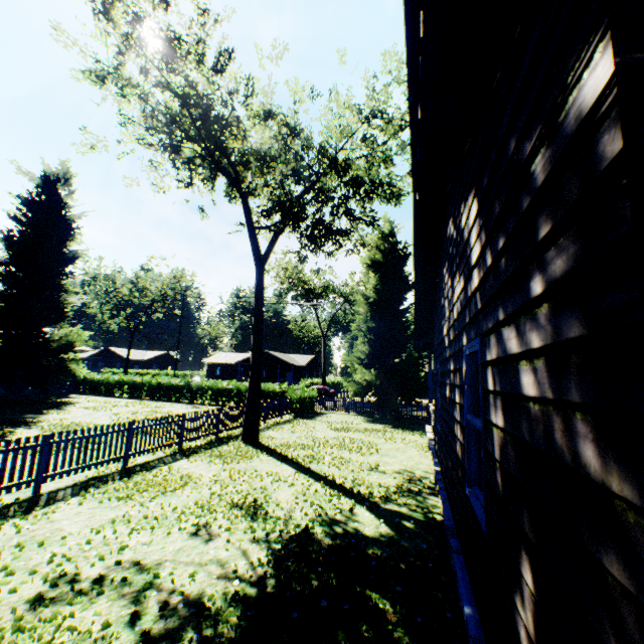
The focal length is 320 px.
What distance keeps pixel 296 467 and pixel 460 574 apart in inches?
317

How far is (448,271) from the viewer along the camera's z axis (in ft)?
18.4

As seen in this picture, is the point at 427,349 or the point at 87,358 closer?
the point at 427,349

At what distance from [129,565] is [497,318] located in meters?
6.53

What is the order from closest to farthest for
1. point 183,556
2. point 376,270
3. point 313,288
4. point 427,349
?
point 183,556
point 427,349
point 376,270
point 313,288

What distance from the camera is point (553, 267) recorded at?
1.33 metres

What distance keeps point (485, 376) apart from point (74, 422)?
20.6 m

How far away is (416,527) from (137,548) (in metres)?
5.43

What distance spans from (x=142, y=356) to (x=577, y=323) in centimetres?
8234

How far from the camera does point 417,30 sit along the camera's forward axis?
177 centimetres

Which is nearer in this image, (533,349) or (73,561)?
(533,349)

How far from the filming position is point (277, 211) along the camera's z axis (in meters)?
14.8

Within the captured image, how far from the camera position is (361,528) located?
6762 millimetres

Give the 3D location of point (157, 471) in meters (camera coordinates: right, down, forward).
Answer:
(-4.94, 4.48, 9.66)

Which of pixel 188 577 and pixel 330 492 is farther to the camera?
pixel 330 492

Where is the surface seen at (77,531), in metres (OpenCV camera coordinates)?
(-4.63, 3.98, 6.11)

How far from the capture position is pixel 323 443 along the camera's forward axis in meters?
14.8

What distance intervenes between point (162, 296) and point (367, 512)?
64169 millimetres

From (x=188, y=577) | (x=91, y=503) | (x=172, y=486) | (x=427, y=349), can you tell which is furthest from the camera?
(x=427, y=349)

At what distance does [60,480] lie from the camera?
8.70 m

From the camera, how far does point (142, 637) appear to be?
3803 millimetres

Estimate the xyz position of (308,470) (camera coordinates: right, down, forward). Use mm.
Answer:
(-449, 4908, 10648)

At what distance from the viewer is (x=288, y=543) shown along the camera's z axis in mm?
5938
